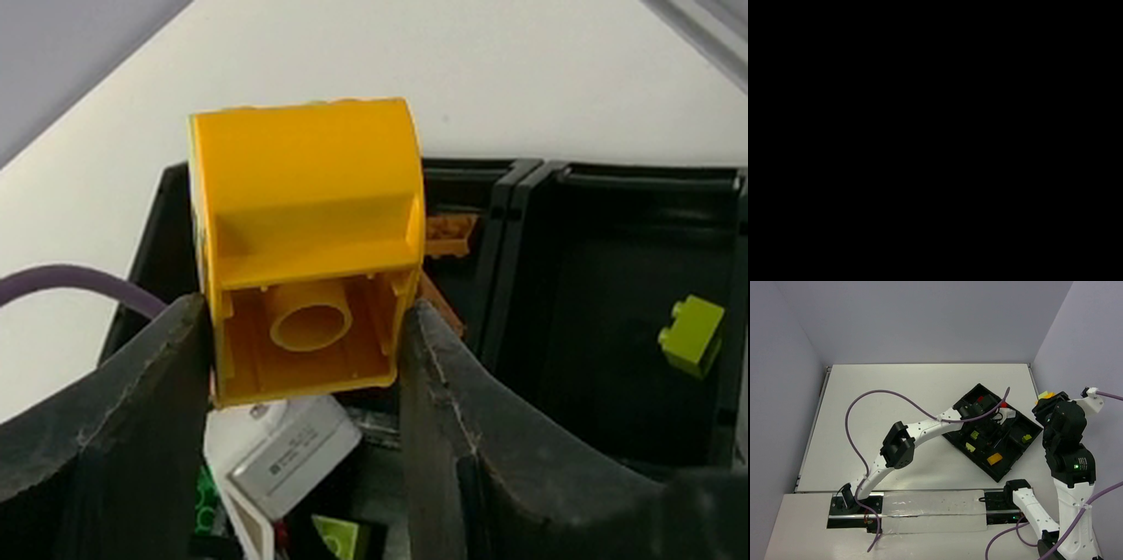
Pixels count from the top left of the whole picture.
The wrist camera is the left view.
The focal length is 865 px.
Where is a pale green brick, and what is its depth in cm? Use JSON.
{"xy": [692, 330], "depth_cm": 42.2}
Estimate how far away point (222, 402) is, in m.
0.146
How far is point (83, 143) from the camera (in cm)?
73.7
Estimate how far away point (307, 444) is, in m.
0.275
